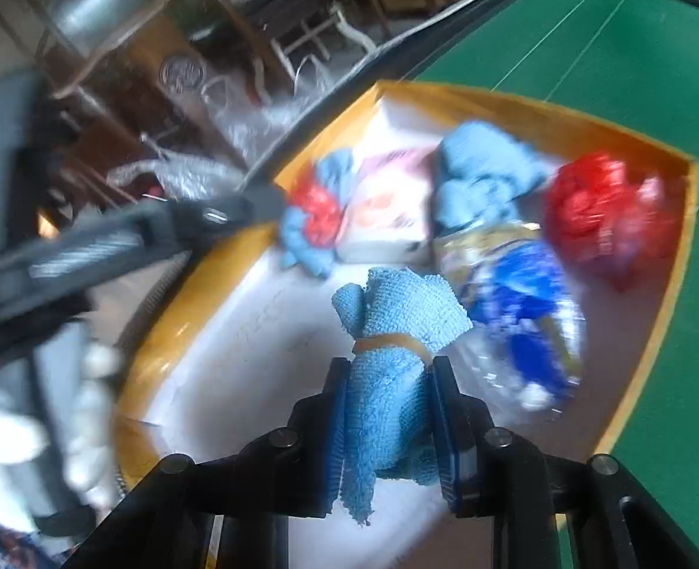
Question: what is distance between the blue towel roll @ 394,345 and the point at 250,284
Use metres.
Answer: 0.151 m

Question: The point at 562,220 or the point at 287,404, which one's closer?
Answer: the point at 562,220

